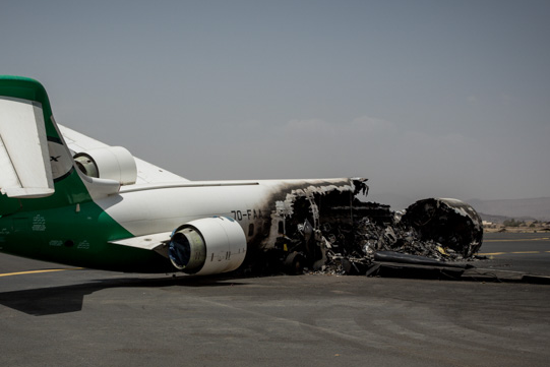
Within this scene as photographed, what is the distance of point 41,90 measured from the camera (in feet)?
43.6

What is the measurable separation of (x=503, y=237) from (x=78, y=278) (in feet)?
204

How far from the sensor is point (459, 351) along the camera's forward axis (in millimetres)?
9408

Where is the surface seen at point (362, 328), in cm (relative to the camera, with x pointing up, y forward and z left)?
(-259, 1132, -154)

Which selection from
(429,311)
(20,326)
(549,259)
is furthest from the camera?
(549,259)

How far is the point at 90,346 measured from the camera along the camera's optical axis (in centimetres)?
930

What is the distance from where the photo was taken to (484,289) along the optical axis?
1842 cm

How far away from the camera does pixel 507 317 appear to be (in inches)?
508

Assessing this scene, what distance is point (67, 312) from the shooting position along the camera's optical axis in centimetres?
1274

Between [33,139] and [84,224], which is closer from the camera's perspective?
[33,139]

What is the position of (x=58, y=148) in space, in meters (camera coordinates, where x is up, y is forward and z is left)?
(0.90, 16.25, 5.64)

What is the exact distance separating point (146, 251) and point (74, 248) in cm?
230

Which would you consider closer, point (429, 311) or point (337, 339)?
point (337, 339)

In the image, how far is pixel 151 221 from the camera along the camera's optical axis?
62.0ft

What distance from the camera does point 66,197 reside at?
16.9m

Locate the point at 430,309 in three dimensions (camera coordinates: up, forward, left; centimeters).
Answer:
(-275, 1400, -336)

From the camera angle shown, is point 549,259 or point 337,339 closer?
point 337,339

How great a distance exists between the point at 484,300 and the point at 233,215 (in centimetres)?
858

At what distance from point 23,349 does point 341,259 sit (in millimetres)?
16083

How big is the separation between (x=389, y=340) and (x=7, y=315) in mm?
7359

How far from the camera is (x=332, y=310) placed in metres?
13.7

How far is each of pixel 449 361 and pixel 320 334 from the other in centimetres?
251

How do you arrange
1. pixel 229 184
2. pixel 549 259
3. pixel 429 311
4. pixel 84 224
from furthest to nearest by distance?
pixel 549 259
pixel 229 184
pixel 84 224
pixel 429 311
